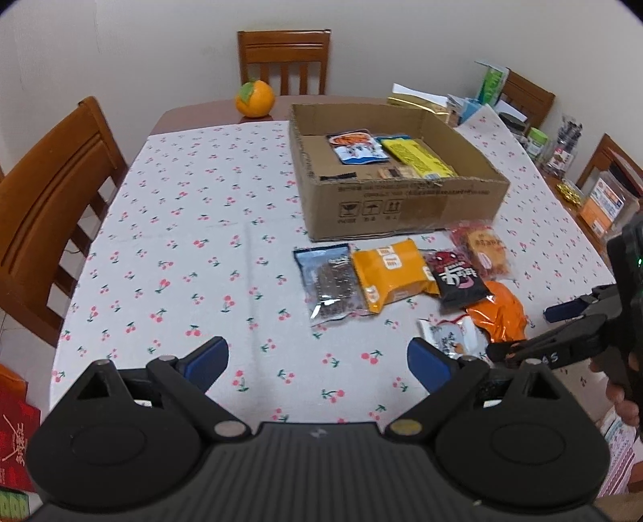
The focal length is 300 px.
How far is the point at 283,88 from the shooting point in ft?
3.66

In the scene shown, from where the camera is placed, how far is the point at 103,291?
10.15 inches

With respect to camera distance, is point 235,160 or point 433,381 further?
point 235,160

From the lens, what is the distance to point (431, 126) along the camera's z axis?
0.46 metres

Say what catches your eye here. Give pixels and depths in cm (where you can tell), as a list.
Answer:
- red carton (16,433)
- yellow packet (418,156): 40.4 cm
- dark clear packet (329,281)
- open cardboard box (402,204): 29.9 cm
- orange fruit (254,98): 49.6 cm
- blue-white packet (357,148): 41.6 cm

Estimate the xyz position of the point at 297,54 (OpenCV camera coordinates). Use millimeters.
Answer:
(-85, -887, 1002)

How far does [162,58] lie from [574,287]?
4.931 feet

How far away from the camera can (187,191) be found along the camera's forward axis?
1.213 ft

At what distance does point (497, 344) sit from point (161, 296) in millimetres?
314

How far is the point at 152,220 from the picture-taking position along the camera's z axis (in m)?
0.33

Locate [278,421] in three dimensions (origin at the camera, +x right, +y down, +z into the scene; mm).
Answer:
(-29, 113, 201)

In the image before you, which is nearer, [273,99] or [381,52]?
[273,99]

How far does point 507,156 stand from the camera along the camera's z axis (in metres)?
0.51

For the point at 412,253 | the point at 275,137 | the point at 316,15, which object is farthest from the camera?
the point at 316,15

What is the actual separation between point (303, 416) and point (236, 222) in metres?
0.22

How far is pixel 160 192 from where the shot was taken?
1.203 ft

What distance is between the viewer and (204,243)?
0.31 meters

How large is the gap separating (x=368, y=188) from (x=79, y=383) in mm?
265
